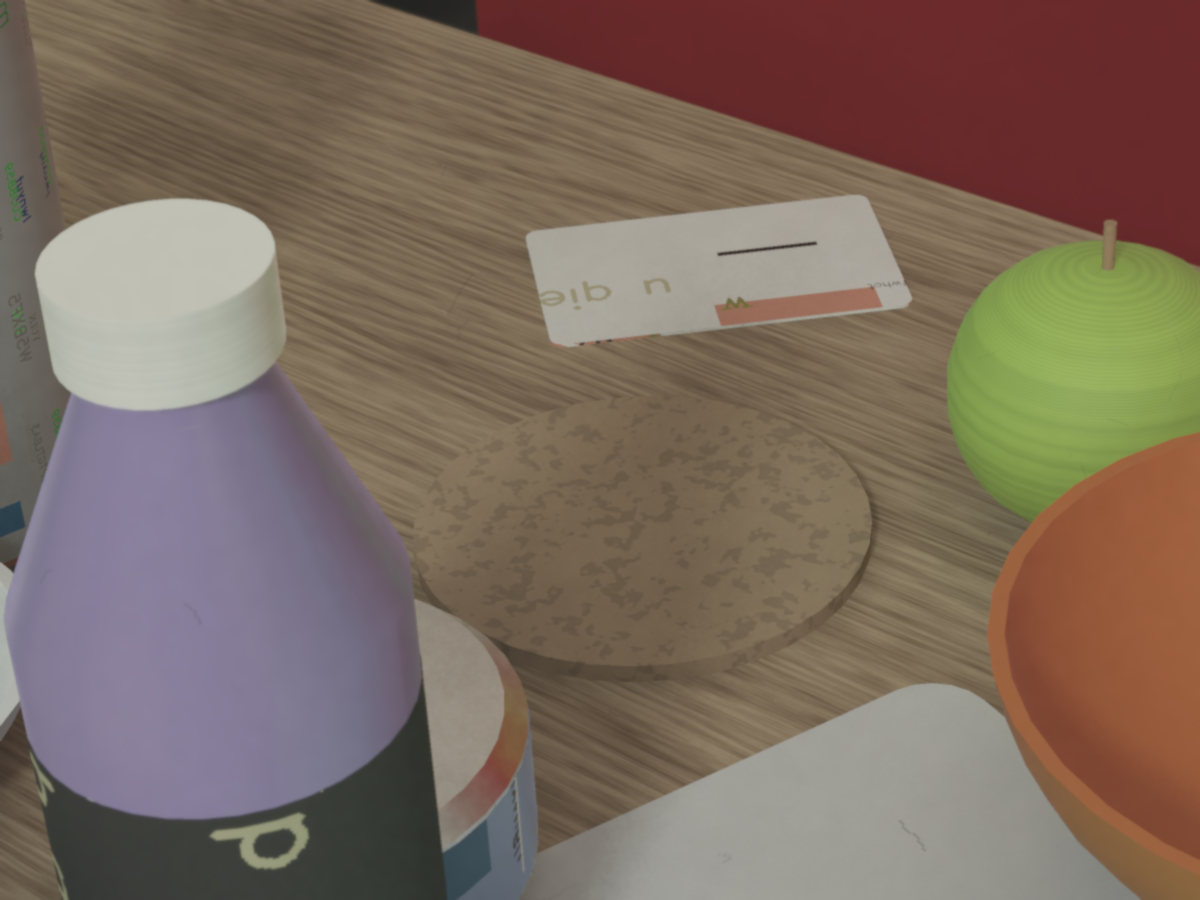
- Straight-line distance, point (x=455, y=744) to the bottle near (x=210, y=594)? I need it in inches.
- 5.2 inches.
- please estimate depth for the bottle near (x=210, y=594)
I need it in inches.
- 14.1 inches.
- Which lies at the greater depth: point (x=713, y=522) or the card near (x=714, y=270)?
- The card near (x=714, y=270).
